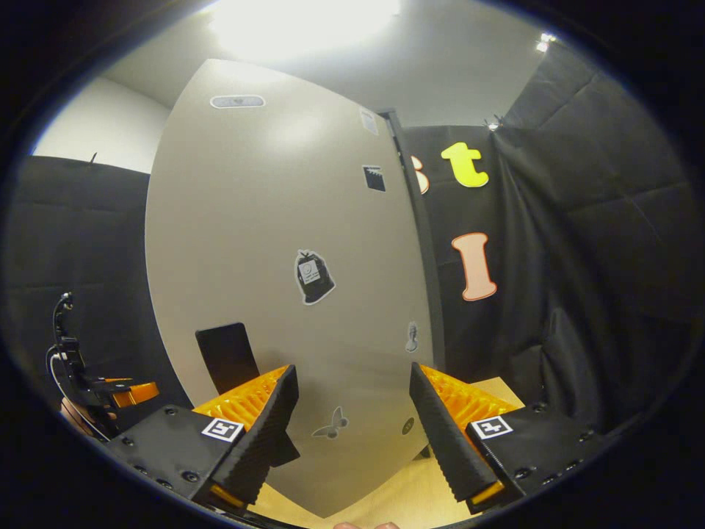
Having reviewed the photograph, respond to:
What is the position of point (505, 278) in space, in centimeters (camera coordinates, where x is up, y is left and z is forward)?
(-4.8, -48.0, 61.3)

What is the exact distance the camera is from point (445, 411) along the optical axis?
78mm

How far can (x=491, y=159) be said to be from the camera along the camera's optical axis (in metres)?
0.628

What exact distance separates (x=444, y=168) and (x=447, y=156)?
0.062m

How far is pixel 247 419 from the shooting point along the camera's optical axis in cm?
7.1

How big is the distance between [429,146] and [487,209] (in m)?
0.298

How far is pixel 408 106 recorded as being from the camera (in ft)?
2.337

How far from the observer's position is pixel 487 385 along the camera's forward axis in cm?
52.5

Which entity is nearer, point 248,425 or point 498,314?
point 248,425

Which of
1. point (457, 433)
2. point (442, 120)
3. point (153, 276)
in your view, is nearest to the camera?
point (457, 433)

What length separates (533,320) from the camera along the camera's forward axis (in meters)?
0.562

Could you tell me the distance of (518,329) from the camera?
1.925ft

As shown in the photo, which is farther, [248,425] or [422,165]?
[422,165]

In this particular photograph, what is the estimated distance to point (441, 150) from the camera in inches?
25.30

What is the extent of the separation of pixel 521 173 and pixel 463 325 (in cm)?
58.8

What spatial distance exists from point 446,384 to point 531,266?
2.317 ft

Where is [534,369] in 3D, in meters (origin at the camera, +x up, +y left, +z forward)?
(-0.395, -0.619, 0.523)
